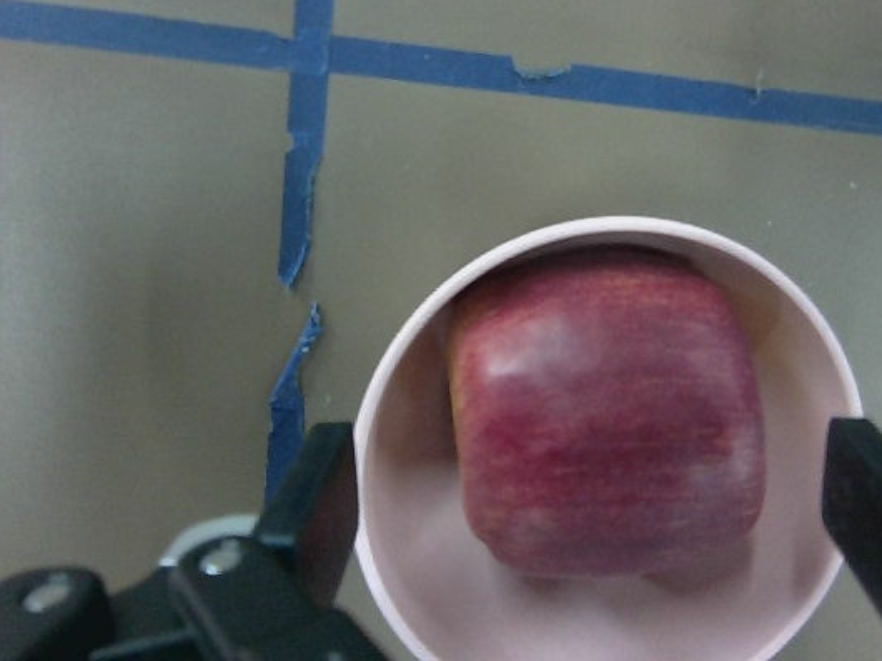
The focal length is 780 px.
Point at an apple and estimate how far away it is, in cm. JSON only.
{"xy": [608, 407], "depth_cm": 16.8}
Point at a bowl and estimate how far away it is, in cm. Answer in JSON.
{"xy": [456, 606], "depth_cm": 19.6}
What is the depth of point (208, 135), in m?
0.21
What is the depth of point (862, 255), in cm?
23.7
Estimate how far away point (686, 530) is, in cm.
17.5
